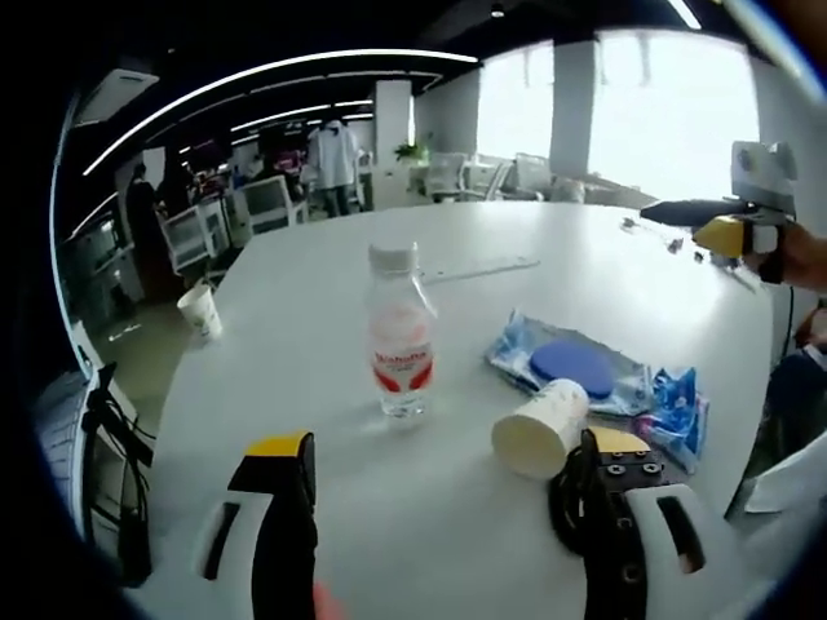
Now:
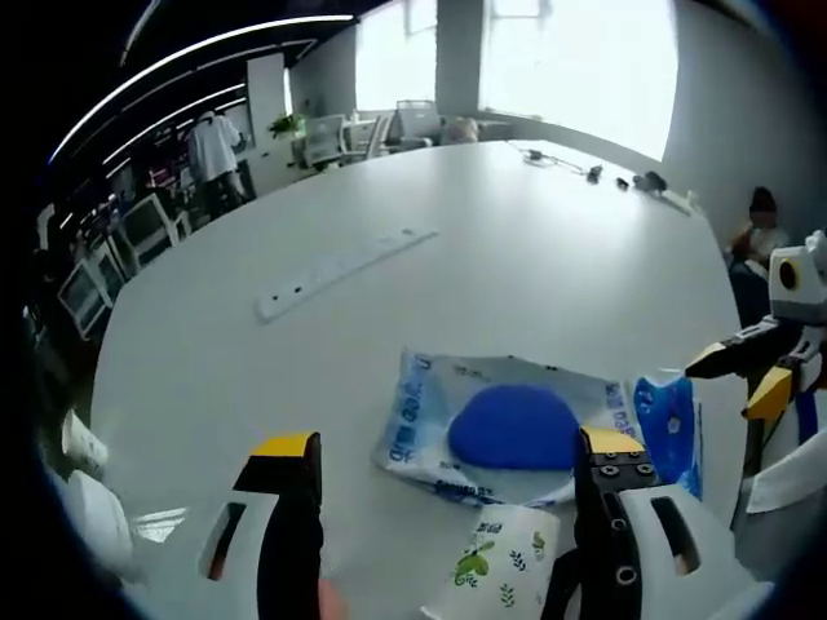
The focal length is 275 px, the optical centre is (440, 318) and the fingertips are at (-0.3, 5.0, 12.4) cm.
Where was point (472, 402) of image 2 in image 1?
[546, 345]
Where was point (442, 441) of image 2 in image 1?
[526, 360]
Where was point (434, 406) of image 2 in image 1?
[526, 344]
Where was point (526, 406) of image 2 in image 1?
[581, 360]
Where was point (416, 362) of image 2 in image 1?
[520, 318]
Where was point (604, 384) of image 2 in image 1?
[632, 363]
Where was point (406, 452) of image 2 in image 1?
[504, 357]
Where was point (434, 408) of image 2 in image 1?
[526, 345]
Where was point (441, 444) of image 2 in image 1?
[525, 361]
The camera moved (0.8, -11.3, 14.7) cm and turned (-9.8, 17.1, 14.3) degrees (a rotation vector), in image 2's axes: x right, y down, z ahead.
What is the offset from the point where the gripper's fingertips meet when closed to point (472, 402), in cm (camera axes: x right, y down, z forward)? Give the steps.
Match in image 1: (546, 345)
Lens distortion: small
Corrected for the turn = (546, 345) rotated by (9.8, -17.1, -14.3) degrees = (457, 282)
Shift in y = 282 − 402 = -120 px
Pixels from centre = 282 − 318 = -36 px
Depth = (focal length × move down − pixels from centre × move ahead) ÷ shift = (275 × (-11.3) − (-36) × 14.7) ÷ (-120) = (-3107.5 − (-529.2)) ÷ (-120) = -2578.3 ÷ (-120) = 21.5 cm
Right of the camera ≈ 2.6 cm
Down from the camera ≈ 6.8 cm
From the fingertips = (right, down, depth) − fingertips = (2.6, 6.8, 21.5) − (-0.3, 5.0, 12.4) = (2.9, 1.8, 9.1) cm
Is that point where the fingertips would close? no
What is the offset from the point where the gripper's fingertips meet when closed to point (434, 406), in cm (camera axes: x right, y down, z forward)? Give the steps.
Match in image 1: (526, 344)
Lens distortion: small
Corrected for the turn = (526, 344) rotated by (9.8, -17.1, -14.3) degrees = (440, 286)
Shift in y = 286 − 406 = -120 px
Pixels from centre = 286 − 318 = -32 px
Depth = (focal length × move down − pixels from centre × move ahead) ÷ shift = (275 × (-11.3) − (-32) × 14.7) ÷ (-120) = (-3107.5 − (-470.4)) ÷ (-120) = -2637.1 ÷ (-120) = 22.0 cm
Right of the camera ≈ -0.4 cm
Down from the camera ≈ 7.3 cm
From the fingertips = (right, down, depth) − fingertips = (-0.4, 7.3, 22.0) − (-0.3, 5.0, 12.4) = (-0.1, 2.3, 9.6) cm
Is that point where the fingertips would close? no
